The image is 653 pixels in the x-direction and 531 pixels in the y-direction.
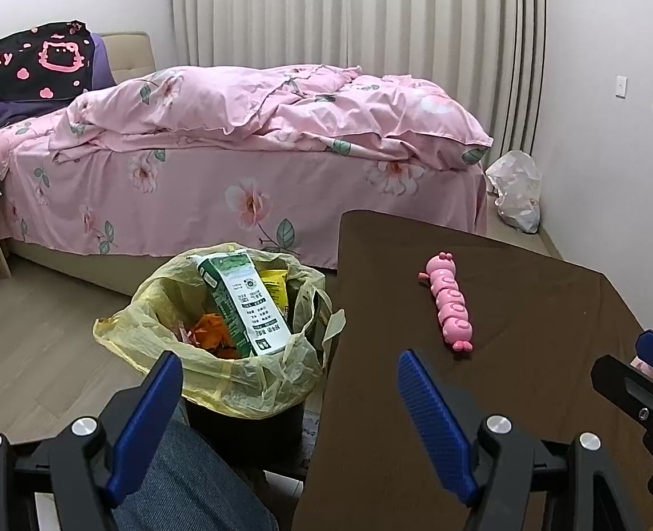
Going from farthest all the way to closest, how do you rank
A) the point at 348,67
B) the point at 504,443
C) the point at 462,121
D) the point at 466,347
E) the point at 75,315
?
the point at 348,67
the point at 75,315
the point at 462,121
the point at 466,347
the point at 504,443

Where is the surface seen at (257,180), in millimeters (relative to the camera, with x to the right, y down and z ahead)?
(-145, -182, 722)

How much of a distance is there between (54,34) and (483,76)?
266.4 cm

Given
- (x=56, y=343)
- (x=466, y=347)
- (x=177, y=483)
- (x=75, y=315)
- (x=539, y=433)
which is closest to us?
(x=177, y=483)

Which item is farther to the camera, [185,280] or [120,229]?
[120,229]

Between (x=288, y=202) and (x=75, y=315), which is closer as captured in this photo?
(x=288, y=202)

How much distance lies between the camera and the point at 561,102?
5.067ft

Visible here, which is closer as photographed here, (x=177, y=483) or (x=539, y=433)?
(x=177, y=483)

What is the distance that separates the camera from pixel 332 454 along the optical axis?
227 mm

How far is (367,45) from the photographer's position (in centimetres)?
202.1

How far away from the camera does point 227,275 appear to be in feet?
1.282

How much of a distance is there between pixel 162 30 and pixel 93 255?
2.228m

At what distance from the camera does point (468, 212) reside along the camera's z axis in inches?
25.88

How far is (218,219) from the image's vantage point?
31.36 inches

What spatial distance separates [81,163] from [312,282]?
861 mm

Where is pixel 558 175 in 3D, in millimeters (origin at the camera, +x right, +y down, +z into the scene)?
(1319, -496, 1617)

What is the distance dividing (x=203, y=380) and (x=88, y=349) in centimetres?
87.4

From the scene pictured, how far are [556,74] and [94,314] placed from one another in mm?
2654

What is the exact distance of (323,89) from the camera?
0.979 meters

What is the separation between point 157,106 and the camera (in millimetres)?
682

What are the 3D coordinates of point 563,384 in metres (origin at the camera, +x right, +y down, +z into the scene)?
(0.265, 0.128, 0.307)

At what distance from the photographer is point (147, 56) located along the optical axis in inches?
77.56

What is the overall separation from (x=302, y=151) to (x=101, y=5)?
221.2cm
